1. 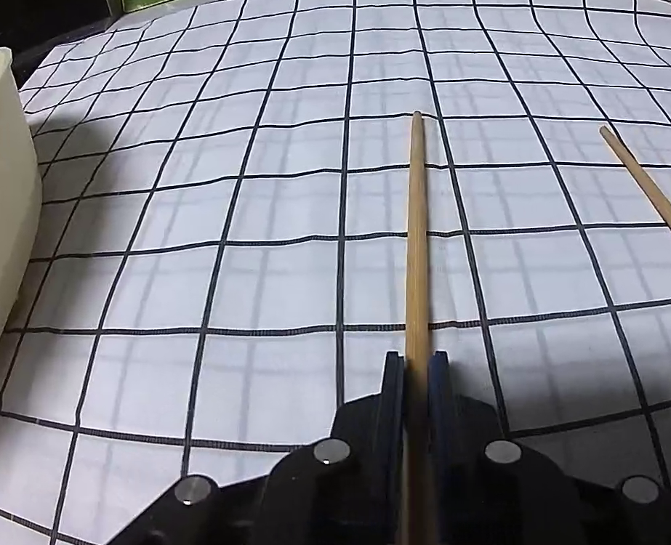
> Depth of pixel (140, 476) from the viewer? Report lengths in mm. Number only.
121
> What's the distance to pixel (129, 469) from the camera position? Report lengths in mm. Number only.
122
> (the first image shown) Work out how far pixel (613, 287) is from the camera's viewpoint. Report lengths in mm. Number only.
140
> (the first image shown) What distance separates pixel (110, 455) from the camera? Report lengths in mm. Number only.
126
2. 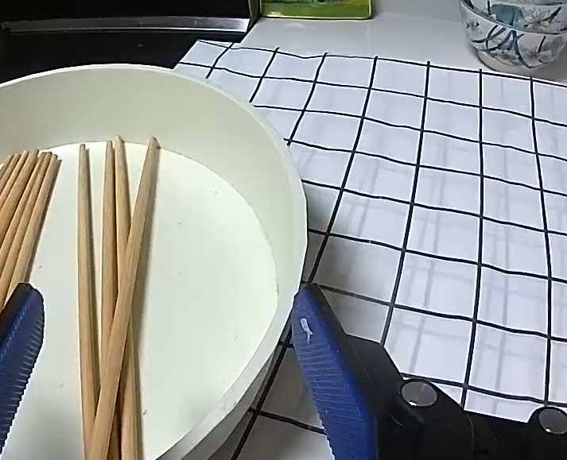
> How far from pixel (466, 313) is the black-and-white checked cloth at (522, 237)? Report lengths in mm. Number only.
75
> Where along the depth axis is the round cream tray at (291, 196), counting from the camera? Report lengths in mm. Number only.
208
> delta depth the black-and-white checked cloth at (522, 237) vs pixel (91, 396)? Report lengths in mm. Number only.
92
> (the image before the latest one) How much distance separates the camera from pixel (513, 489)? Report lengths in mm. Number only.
65
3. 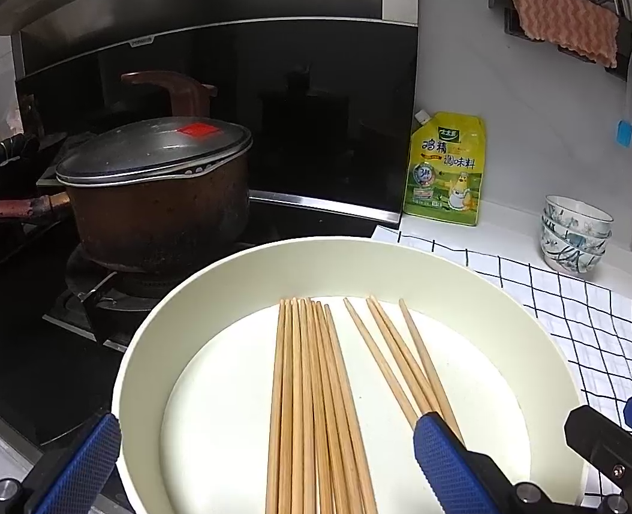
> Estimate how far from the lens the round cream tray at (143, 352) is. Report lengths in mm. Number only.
204
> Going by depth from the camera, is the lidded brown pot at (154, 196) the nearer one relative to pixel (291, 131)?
Yes
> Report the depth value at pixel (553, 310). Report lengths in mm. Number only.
393
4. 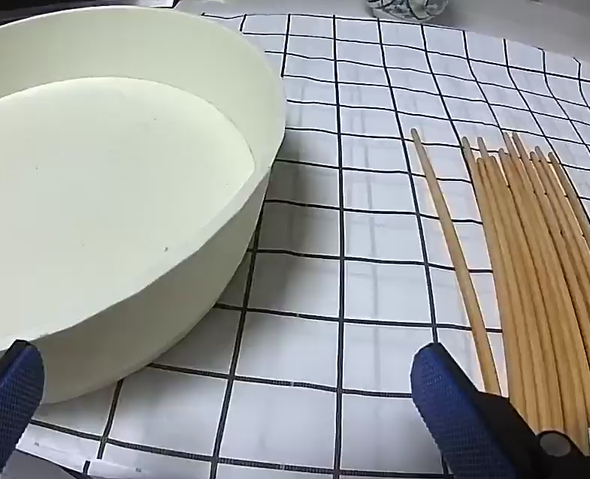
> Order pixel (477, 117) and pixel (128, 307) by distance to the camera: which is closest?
pixel (128, 307)
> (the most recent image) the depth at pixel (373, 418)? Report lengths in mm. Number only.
188
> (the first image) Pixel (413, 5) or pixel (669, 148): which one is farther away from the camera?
pixel (413, 5)
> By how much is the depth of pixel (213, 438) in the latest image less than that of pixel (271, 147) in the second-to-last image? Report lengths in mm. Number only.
401
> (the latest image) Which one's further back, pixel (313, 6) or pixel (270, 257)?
pixel (313, 6)
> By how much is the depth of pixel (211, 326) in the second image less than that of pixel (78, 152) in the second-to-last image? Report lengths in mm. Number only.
53
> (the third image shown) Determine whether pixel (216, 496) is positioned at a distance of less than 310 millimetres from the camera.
Yes
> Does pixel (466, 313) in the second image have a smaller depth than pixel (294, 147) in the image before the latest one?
Yes
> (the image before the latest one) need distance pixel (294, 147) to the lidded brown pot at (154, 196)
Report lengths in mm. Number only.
336
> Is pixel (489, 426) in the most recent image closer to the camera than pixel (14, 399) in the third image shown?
Yes
